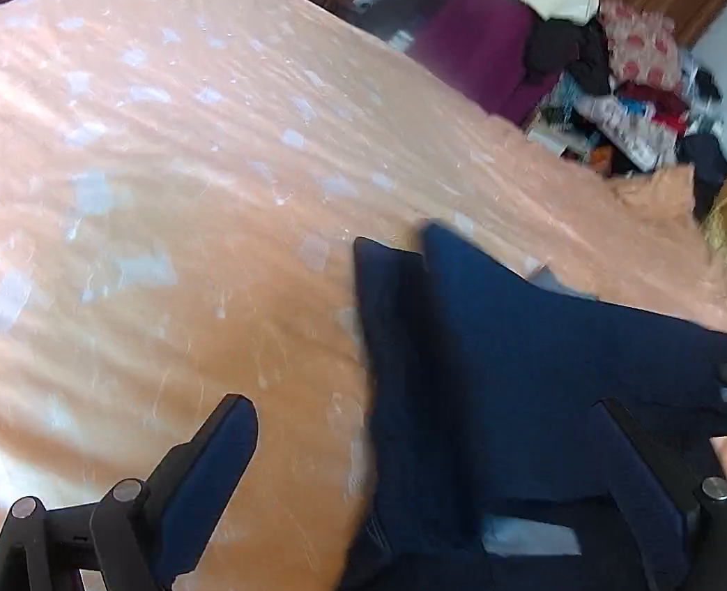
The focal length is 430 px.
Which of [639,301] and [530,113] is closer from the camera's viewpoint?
[639,301]

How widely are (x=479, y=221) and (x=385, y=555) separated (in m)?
0.41

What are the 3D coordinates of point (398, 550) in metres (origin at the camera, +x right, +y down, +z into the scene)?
(0.013, 0.119, 0.177)

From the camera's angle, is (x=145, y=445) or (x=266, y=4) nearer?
(x=145, y=445)

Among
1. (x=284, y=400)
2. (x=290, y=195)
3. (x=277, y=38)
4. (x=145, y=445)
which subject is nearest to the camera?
(x=145, y=445)

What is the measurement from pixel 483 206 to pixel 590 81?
1325mm

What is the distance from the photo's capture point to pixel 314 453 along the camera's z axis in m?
0.21

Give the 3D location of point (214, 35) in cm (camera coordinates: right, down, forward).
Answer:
(-20.4, -32.9, 46.2)

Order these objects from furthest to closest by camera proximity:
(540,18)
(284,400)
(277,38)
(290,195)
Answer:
(540,18) > (277,38) > (290,195) > (284,400)

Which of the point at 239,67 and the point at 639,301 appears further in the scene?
the point at 639,301

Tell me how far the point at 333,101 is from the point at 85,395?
0.48 m

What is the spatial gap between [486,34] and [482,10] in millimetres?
93

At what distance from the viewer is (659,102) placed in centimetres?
139.0

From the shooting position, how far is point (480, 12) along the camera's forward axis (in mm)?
1209

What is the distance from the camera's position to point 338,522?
189 millimetres

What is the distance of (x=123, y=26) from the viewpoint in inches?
14.09

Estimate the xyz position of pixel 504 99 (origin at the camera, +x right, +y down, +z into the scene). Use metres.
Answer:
(0.491, -0.707, 1.382)

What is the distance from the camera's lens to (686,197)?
1210mm

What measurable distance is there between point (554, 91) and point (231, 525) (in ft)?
5.77

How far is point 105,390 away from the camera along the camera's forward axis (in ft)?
0.54

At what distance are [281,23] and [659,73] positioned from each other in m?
1.61

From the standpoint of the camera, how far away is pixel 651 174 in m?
1.26

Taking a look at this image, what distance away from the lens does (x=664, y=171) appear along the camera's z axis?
1240 mm
